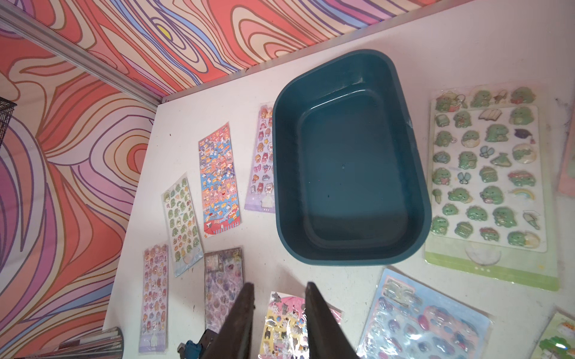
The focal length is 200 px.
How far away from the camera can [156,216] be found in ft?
1.692

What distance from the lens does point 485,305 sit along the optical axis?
201 millimetres

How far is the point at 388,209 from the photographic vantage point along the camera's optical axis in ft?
0.864

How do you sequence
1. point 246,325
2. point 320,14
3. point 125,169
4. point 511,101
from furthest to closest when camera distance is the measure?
point 125,169 → point 320,14 → point 511,101 → point 246,325

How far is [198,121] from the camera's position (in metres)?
0.523

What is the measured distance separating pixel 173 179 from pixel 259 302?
0.357 metres

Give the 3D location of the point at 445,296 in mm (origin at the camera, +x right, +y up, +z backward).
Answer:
(181, -118, -217)

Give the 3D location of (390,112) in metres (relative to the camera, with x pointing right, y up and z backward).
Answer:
(0.158, 0.087, -0.282)

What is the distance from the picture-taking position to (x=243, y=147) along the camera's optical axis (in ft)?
1.381

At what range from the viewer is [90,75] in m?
0.551

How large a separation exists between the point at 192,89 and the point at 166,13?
8.11 inches

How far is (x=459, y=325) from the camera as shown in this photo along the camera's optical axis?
207 mm

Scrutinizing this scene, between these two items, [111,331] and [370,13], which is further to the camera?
[111,331]

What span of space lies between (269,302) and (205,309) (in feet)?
0.465

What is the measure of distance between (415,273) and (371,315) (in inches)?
2.81

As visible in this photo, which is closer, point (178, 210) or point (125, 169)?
point (178, 210)

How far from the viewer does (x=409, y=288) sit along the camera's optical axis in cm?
23.4

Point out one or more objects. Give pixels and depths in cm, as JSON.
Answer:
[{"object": "green dinosaur sheet", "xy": [488, 174], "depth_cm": 22.2}, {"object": "storage box", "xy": [348, 162], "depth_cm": 30.3}]
